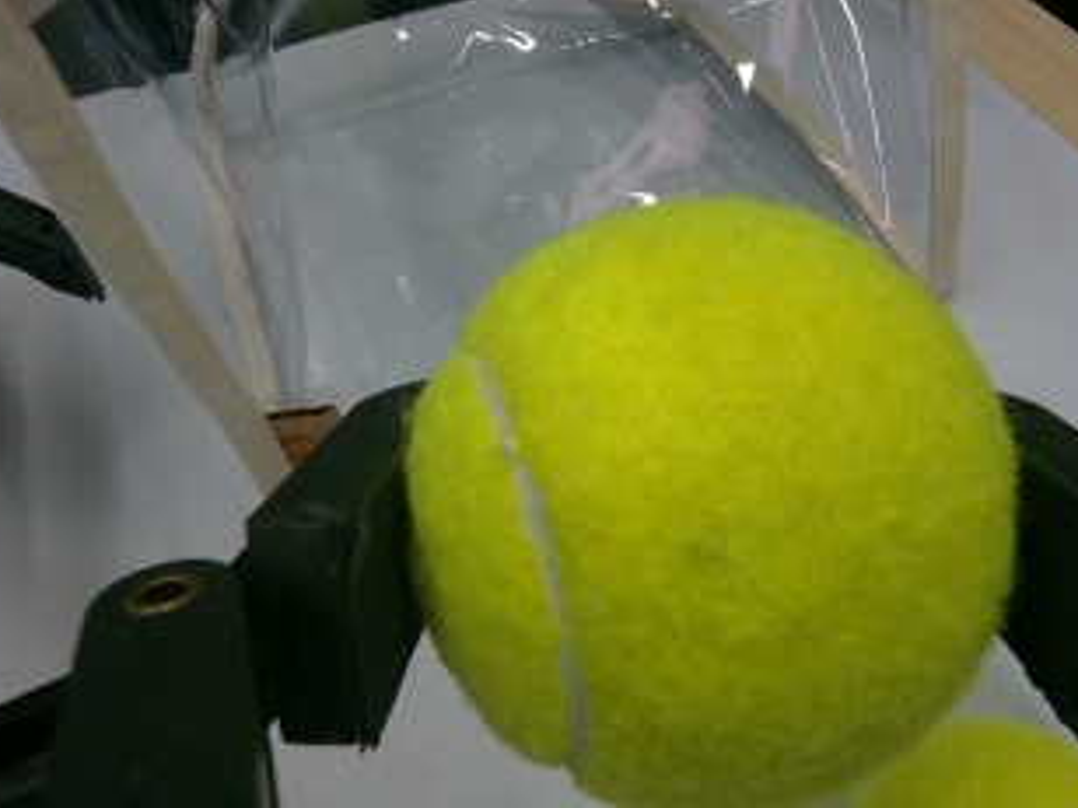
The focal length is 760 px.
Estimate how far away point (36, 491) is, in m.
0.249
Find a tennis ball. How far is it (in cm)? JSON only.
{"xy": [715, 463], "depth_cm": 6.1}
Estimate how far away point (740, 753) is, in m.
0.063
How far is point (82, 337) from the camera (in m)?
0.283
